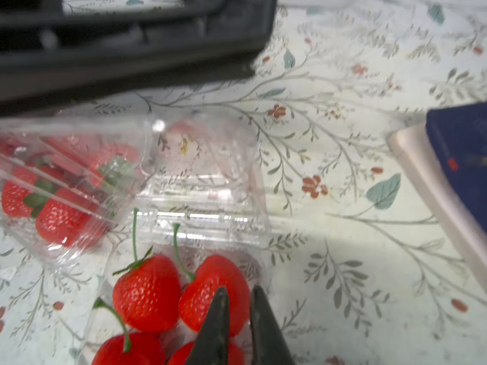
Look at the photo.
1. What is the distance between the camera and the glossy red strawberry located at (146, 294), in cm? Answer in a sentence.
The glossy red strawberry located at (146, 294) has a depth from the camera of 13.7 centimeters.
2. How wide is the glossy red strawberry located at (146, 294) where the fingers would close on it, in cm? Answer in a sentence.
To grasp the glossy red strawberry located at (146, 294), the gripper must open about 3.9 centimeters.
